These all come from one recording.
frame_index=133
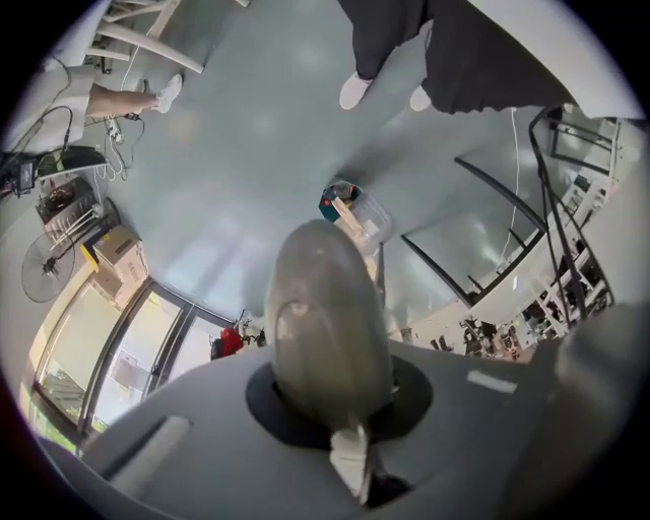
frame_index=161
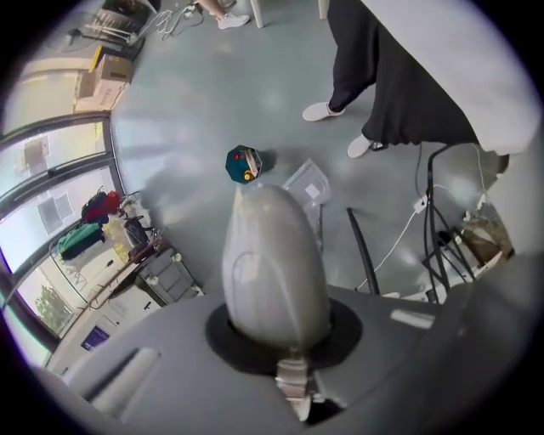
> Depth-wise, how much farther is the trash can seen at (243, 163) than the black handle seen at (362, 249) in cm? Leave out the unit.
15.5
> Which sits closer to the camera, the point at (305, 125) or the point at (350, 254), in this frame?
point at (305, 125)
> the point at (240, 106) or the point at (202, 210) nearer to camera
point at (240, 106)
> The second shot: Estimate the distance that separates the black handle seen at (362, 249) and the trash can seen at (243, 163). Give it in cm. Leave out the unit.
91.6
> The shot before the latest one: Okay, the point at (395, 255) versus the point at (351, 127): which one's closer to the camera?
point at (351, 127)
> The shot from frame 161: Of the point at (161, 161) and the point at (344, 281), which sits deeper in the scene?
point at (344, 281)
